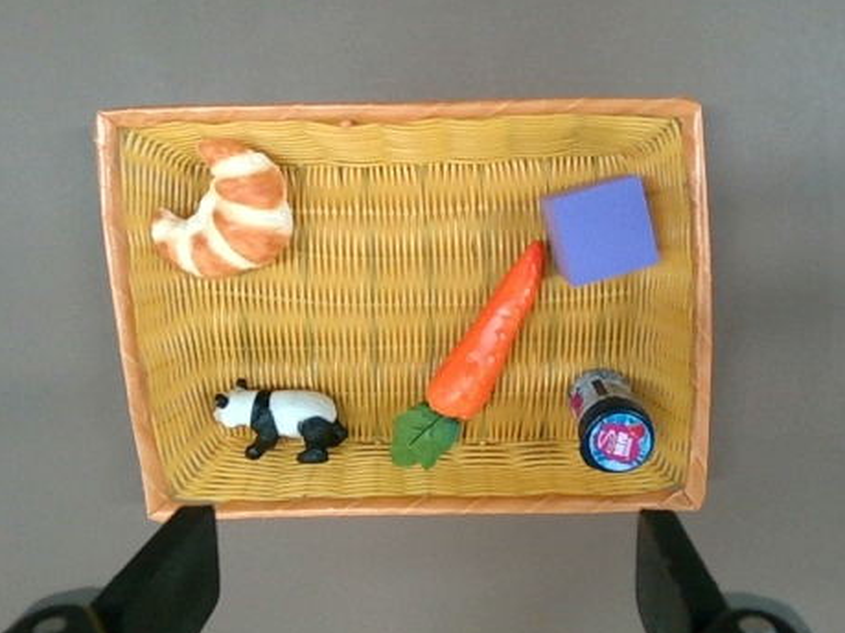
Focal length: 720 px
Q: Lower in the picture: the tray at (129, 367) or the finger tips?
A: The finger tips
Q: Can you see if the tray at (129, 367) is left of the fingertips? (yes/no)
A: Yes
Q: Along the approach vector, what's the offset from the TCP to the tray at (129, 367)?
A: Approximately 31.4 cm
